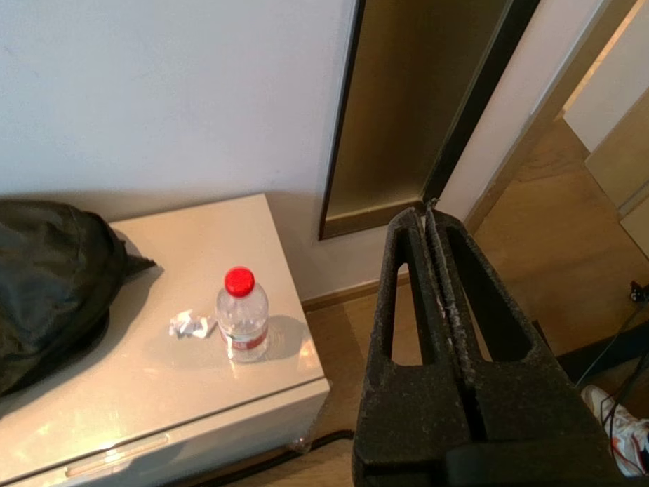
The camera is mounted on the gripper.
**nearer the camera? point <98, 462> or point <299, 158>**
Point <98, 462>.

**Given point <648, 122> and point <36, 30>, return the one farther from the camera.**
Point <648, 122>.

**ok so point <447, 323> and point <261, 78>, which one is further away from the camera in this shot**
Point <261, 78>.

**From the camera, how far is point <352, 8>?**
54.6 centimeters.

